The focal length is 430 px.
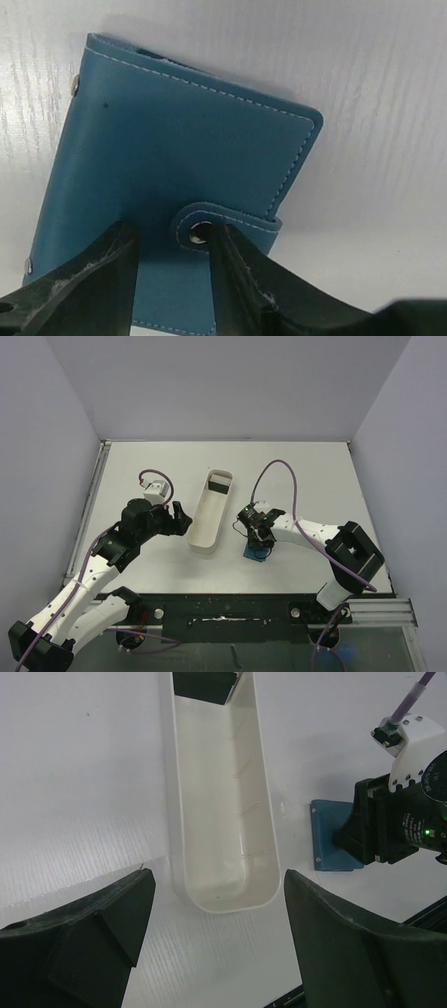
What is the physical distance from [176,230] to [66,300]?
0.241 ft

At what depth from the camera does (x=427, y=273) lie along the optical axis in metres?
0.233

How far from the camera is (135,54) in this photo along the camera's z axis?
0.123m

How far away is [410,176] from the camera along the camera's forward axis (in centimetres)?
19.3

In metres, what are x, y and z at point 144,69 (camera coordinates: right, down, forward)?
(-0.024, -0.029, 0.126)

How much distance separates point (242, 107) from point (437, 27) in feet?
0.271

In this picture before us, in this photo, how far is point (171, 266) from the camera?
15.2cm

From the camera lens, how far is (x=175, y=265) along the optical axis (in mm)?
152

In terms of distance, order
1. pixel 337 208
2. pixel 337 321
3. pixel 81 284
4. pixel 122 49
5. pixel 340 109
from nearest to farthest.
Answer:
pixel 337 321 < pixel 81 284 < pixel 122 49 < pixel 340 109 < pixel 337 208

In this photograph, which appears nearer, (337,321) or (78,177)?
(337,321)

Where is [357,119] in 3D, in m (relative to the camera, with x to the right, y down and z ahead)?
(0.053, -0.019, 0.174)

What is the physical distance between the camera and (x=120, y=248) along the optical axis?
10.7 centimetres

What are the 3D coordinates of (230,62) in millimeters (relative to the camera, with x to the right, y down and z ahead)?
(2, -37, 153)

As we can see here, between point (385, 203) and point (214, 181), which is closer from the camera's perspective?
point (214, 181)

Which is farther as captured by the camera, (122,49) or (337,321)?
(122,49)

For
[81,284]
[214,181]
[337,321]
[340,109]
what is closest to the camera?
[337,321]

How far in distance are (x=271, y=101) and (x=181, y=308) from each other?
8.5 cm

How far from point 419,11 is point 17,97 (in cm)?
14.6

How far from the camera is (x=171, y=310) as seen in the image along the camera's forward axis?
0.526 ft

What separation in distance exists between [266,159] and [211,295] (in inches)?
2.22

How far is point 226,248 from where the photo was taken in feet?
0.367

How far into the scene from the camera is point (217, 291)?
0.408 feet

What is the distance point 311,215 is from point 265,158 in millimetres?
57
